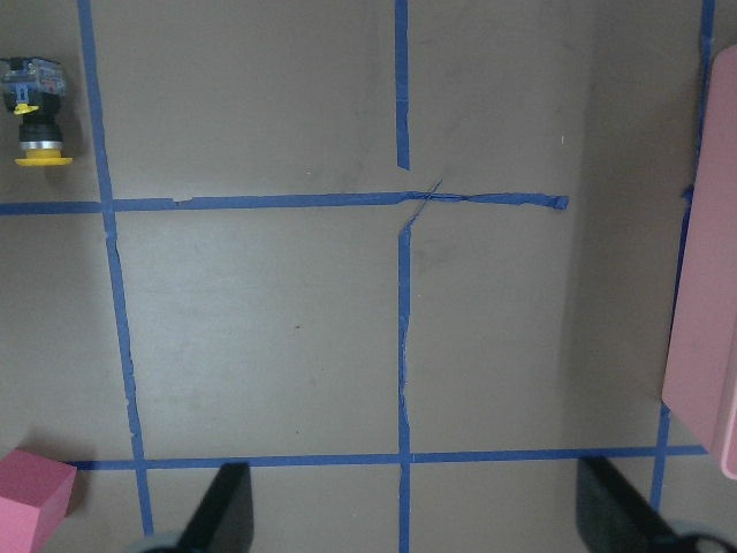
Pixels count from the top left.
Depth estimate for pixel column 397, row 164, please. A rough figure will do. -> 17in
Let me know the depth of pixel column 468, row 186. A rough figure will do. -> 17in
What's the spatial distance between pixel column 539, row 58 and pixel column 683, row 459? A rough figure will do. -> 15in
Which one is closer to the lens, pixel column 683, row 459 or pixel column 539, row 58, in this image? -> Pixel column 539, row 58
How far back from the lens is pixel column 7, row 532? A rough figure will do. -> 17in
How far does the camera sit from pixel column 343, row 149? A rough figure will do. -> 17in
